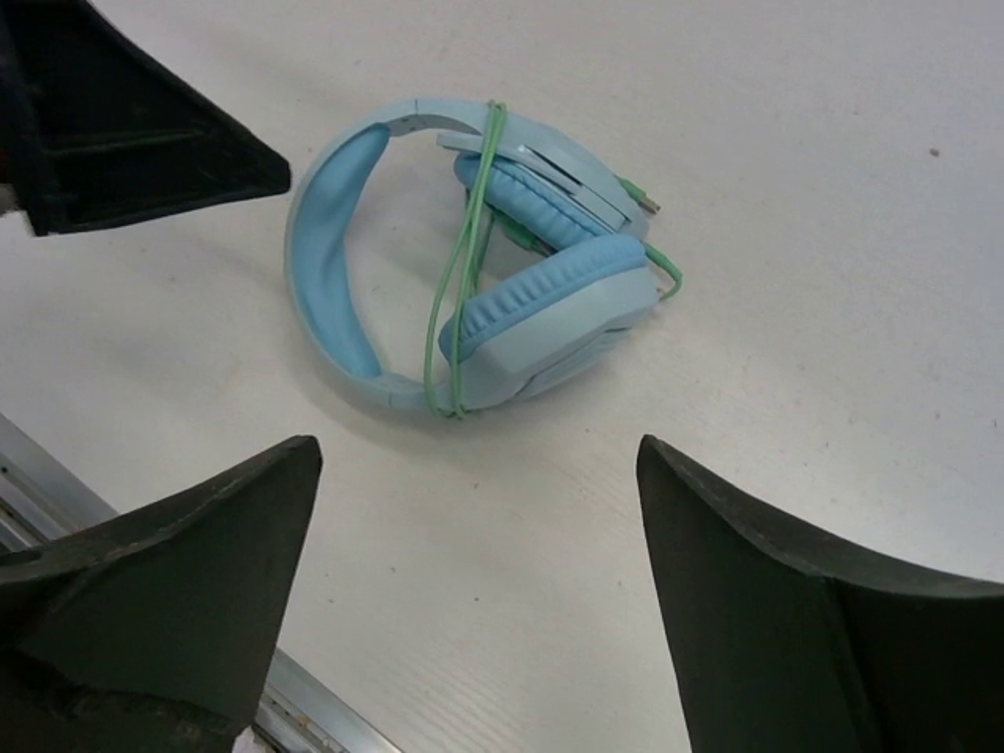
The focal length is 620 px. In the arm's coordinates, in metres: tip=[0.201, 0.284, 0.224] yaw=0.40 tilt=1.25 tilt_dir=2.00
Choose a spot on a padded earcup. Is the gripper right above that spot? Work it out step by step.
Padded earcup: at (524, 294)
Where the gripper would land: (528, 546)
Offset right in the image ≈ 0.006 m
Offset up in the image ≈ 0.101 m
Image right, in the arm's axes = (cos(yaw), sin(yaw)) = (cos(0.40), sin(0.40)) = (0.921, 0.389)
Image up, in the arm's axes = (-sin(yaw), cos(yaw)) = (-0.389, 0.921)
Move = offset right * image right + offset up * image up = 0.006 * (0.921, 0.389) + 0.101 * (-0.389, 0.921) = (-0.034, 0.095) m
Target = tip + move = (0.201, 0.284) + (-0.034, 0.095) = (0.167, 0.379) m
Distance to move = sqrt((-0.034)^2 + 0.095^2) = 0.101 m
Lined up (within 0.02 m)? 0.101 >= 0.02, so no
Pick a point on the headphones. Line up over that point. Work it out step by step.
Headphones: at (521, 336)
Where the gripper would land: (528, 546)
Offset right in the image ≈ 0.004 m
Offset up in the image ≈ 0.083 m
Image right, in the arm's axes = (cos(yaw), sin(yaw)) = (cos(0.40), sin(0.40)) = (0.921, 0.389)
Image up, in the arm's axes = (-sin(yaw), cos(yaw)) = (-0.389, 0.921)
Move = offset right * image right + offset up * image up = 0.004 * (0.921, 0.389) + 0.083 * (-0.389, 0.921) = (-0.029, 0.078) m
Target = tip + move = (0.201, 0.284) + (-0.029, 0.078) = (0.172, 0.362) m
Distance to move = sqrt((-0.029)^2 + 0.078^2) = 0.083 m
Already lined up (within 0.02 m)? 0.083 >= 0.02, so no
